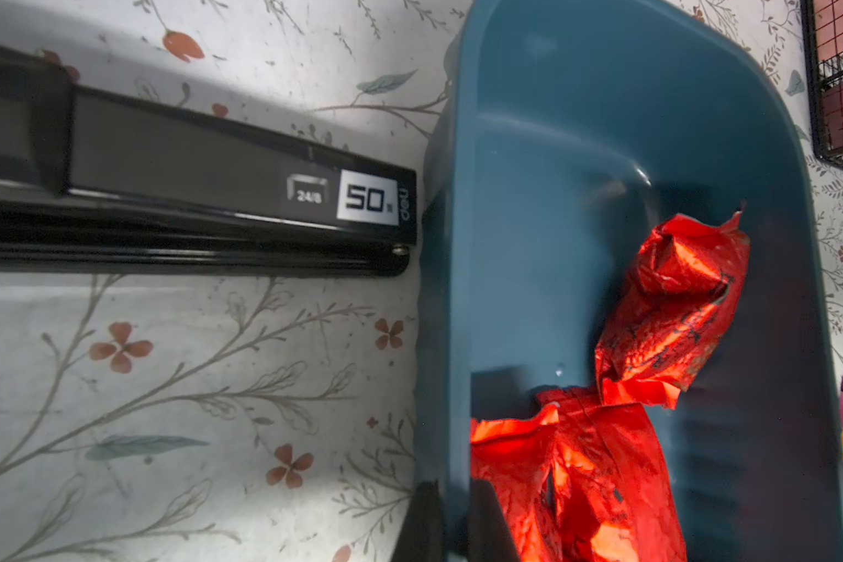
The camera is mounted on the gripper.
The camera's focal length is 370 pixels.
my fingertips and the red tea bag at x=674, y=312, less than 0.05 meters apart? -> nope
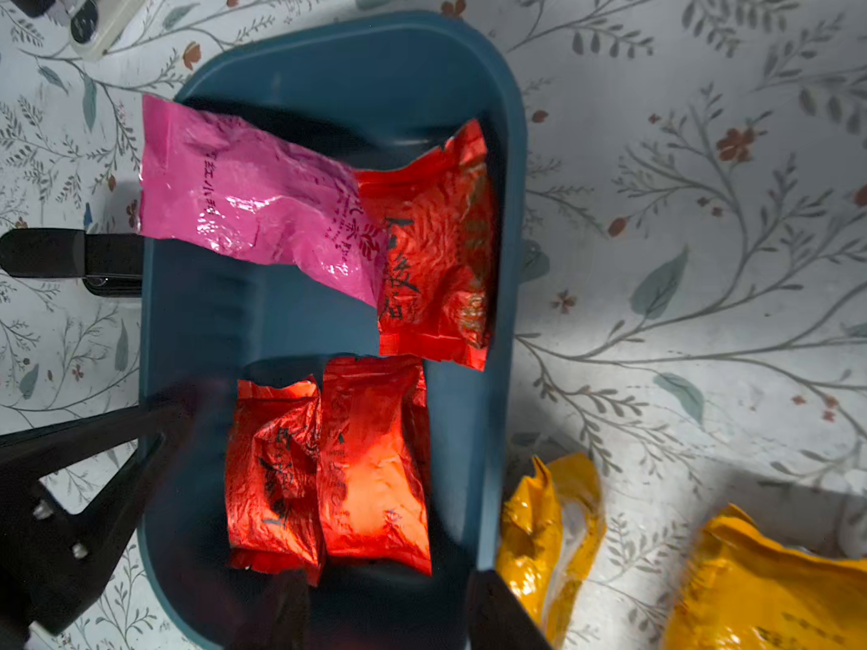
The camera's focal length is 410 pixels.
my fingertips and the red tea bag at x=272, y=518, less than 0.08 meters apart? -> nope
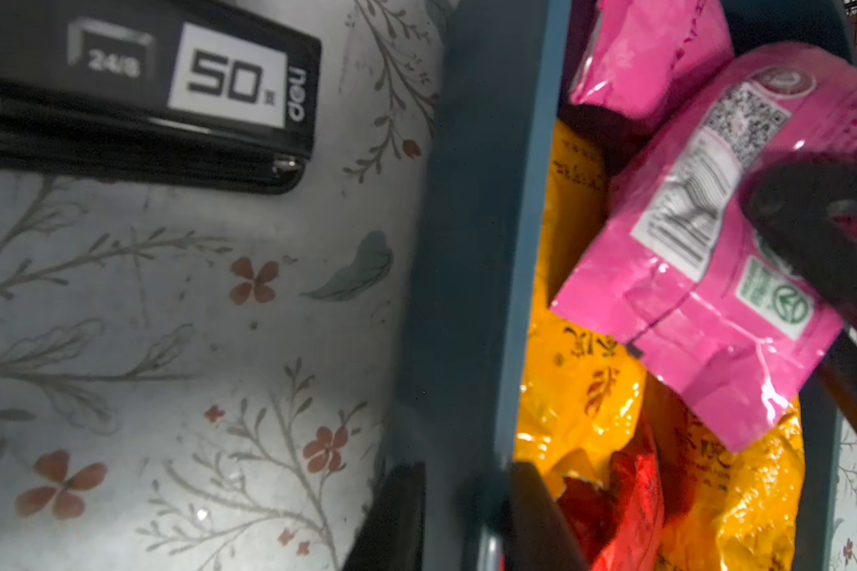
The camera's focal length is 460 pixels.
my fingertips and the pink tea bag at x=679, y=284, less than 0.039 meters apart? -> nope
